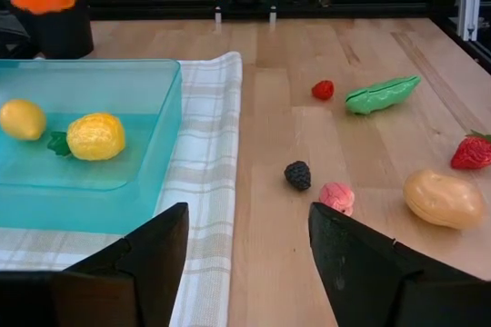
Carrying the yellow lemon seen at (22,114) to the blackberry means a horizontal move to the right in the frame.
To align with the gripper, the teal tupperware must be shifted in the image frame to the right.
Relative to the yellow lemon, the teal tupperware in camera depth is closer.
The way the blackberry must go, vertically in the frame, to land at the yellow lemon is up.
Toward the yellow lemon, the teal tupperware must move in the image in this vertical direction: up.
